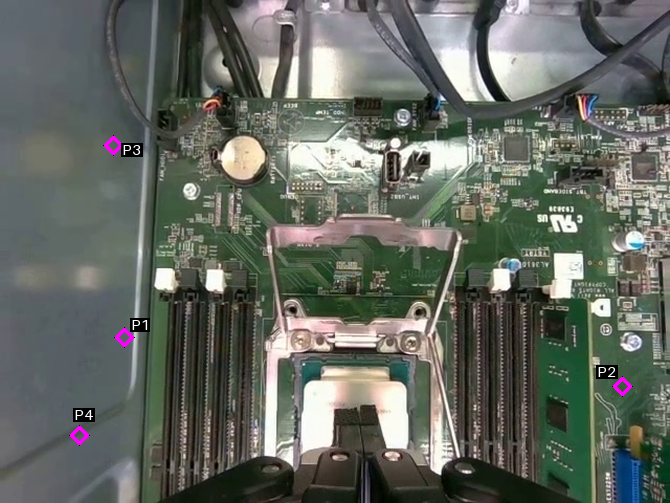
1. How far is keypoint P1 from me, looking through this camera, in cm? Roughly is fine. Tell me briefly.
Depth: 17 centimetres.
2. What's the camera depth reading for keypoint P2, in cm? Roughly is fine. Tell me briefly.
Estimated at 18 centimetres.
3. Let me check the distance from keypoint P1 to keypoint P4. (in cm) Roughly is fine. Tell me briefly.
It's about 4 centimetres.
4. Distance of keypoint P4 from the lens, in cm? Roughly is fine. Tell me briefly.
About 14 centimetres.
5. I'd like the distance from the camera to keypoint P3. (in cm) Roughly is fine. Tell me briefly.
That's 16 centimetres.
